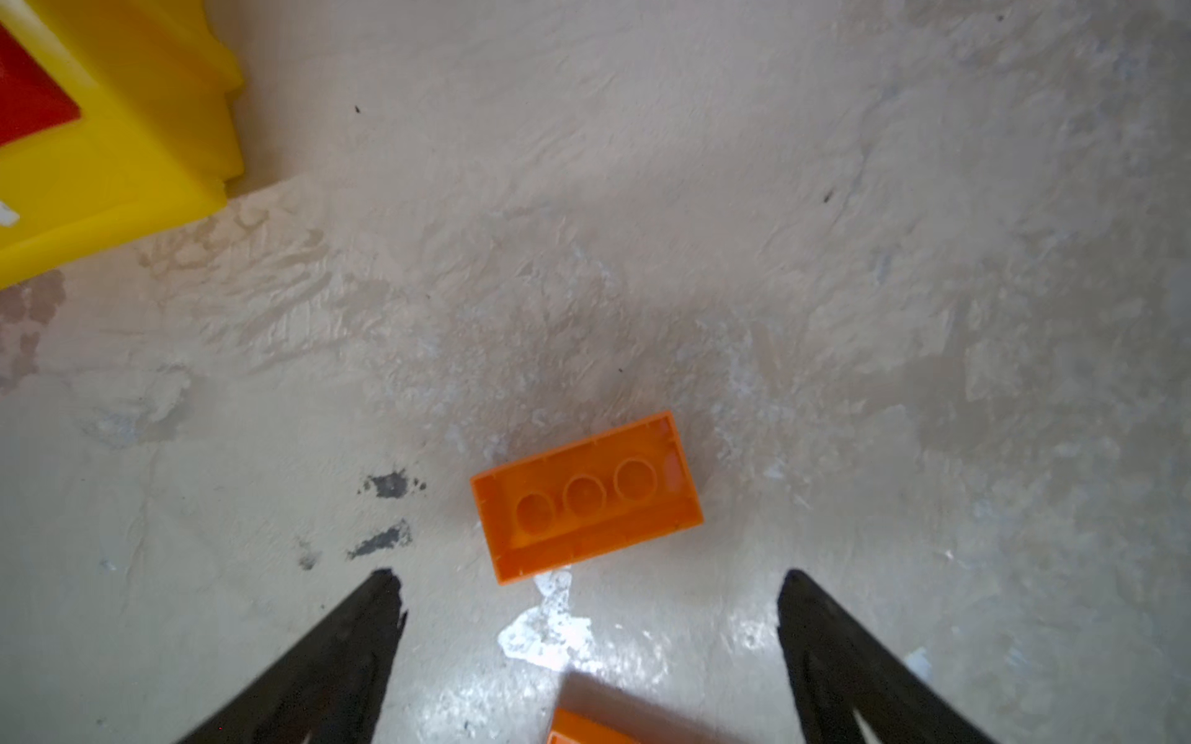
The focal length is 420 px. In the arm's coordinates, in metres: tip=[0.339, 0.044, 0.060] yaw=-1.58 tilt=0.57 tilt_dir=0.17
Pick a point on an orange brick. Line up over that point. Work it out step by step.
Orange brick: pixel (568, 504)
Spot straight below the gripper: (595, 561)
Gap right in the picture: about -0.008 m
Gap up in the picture: about 0.014 m
Picture right, in the arm's axes = (cos(yaw), sin(yaw)) = (cos(-1.58), sin(-1.58)) = (-0.009, -1.000)
Picture up, in the arm's axes = (-sin(yaw), cos(yaw)) = (1.000, -0.009)
Move = gap right * picture right + gap up * picture up = -0.008 * (-0.009, -1.000) + 0.014 * (1.000, -0.009) = (0.014, 0.008) m
New position = tip + move = (0.339, 0.044) + (0.014, 0.008) = (0.353, 0.052) m
Length of the move = sqrt(0.014^2 + 0.008^2) = 0.016 m
Lined up already (within 0.02 m)? 0.016 < 0.02, so yes
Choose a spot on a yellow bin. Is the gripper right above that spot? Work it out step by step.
Yellow bin: pixel (121, 174)
Spot straight below the gripper: (595, 561)
Gap right in the picture: about -0.125 m
Gap up in the picture: about 0.101 m
Picture right, in the arm's axes = (cos(yaw), sin(yaw)) = (cos(-1.58), sin(-1.58)) = (-0.009, -1.000)
Picture up, in the arm's axes = (-sin(yaw), cos(yaw)) = (1.000, -0.009)
Move = gap right * picture right + gap up * picture up = -0.125 * (-0.009, -1.000) + 0.101 * (1.000, -0.009) = (0.102, 0.124) m
New position = tip + move = (0.339, 0.044) + (0.102, 0.124) = (0.441, 0.168) m
Length of the move = sqrt(0.102^2 + 0.124^2) = 0.161 m
Lined up (within 0.02 m)? 0.161 >= 0.02, so no
